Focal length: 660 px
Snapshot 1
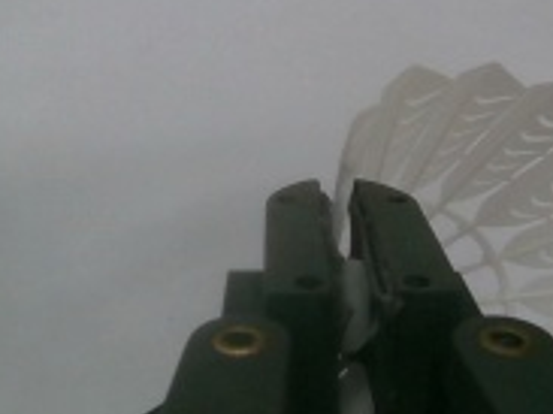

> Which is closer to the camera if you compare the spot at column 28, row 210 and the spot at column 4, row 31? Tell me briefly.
the spot at column 28, row 210
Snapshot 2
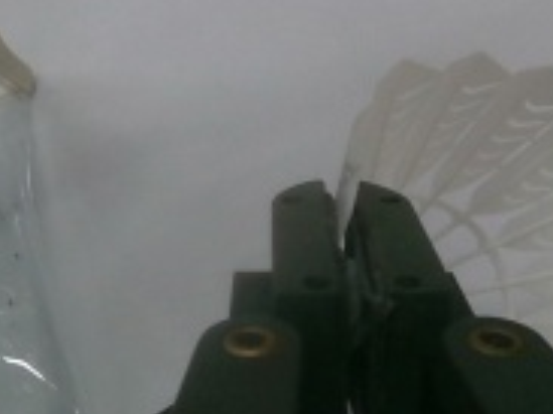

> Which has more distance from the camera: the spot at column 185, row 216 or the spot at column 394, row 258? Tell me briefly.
Probably the spot at column 185, row 216.
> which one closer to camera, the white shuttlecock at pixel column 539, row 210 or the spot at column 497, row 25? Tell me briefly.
Looks like the white shuttlecock at pixel column 539, row 210.
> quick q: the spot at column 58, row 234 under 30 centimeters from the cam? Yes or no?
Yes
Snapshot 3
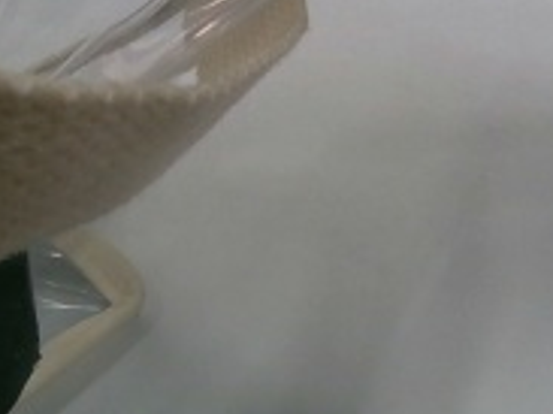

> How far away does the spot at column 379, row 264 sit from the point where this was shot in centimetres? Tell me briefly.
21.2 centimeters or so.
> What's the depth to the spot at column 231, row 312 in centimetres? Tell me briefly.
Close to 18.6 centimeters.
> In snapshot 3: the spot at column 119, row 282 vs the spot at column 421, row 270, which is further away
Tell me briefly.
The spot at column 421, row 270 lies farther out.
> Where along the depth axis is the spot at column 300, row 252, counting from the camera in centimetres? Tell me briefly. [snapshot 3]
That's 21.0 centimeters.
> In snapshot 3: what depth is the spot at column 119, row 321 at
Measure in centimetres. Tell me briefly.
17.4 centimeters, roughly.
